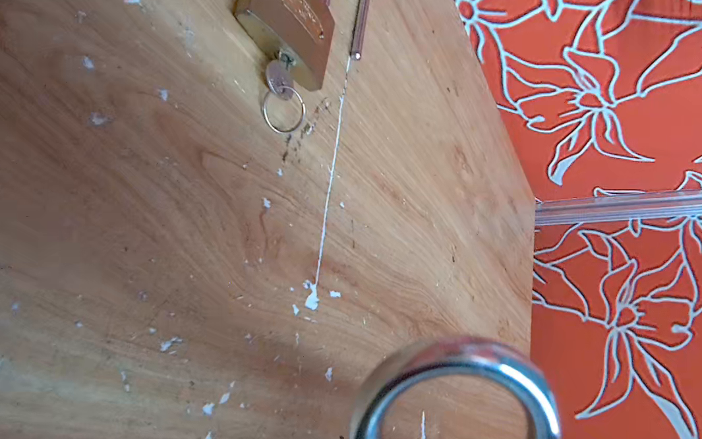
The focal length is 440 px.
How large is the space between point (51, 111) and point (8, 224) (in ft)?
0.118

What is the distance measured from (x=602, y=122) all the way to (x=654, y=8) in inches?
7.66

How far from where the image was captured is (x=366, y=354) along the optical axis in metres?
0.302

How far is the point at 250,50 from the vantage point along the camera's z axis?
0.238 m

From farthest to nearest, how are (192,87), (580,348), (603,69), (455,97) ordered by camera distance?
1. (580,348)
2. (603,69)
3. (455,97)
4. (192,87)

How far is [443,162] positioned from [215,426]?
12.05 inches

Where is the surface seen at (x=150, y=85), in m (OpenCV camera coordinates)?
(-0.075, -0.049, 0.195)

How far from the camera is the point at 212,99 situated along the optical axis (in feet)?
0.715

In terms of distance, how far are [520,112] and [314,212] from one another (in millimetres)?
492

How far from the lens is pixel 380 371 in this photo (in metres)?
0.083

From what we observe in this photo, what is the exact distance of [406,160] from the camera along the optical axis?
0.369 m

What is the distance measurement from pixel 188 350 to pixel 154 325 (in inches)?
0.71

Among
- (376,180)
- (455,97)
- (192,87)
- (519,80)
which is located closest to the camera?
(192,87)

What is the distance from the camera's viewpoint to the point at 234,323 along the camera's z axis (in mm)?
219

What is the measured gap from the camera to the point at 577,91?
581 millimetres

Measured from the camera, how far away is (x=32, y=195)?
0.162 m

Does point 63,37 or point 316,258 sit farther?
point 316,258

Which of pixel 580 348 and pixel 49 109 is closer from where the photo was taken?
pixel 49 109

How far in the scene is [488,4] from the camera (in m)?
0.511

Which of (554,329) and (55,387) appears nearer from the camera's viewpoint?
(55,387)

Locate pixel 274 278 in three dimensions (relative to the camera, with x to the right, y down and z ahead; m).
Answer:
(-0.036, 0.028, 0.240)

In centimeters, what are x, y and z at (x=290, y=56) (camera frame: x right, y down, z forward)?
(-2.8, -7.9, 24.3)

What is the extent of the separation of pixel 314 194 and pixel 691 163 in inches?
27.13
